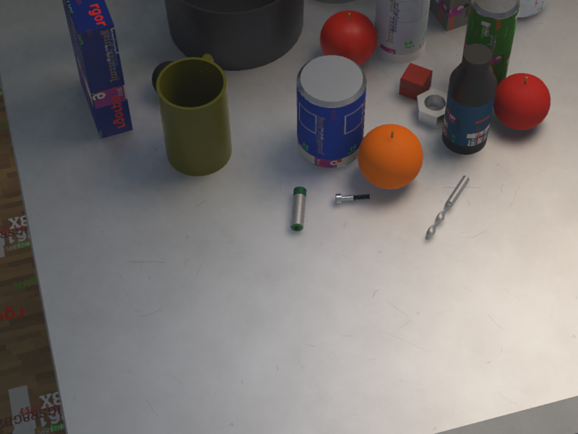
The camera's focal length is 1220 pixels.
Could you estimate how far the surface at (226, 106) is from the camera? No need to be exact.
129 cm.
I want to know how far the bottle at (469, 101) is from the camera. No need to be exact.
129 cm.
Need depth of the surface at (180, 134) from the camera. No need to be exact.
129 cm.
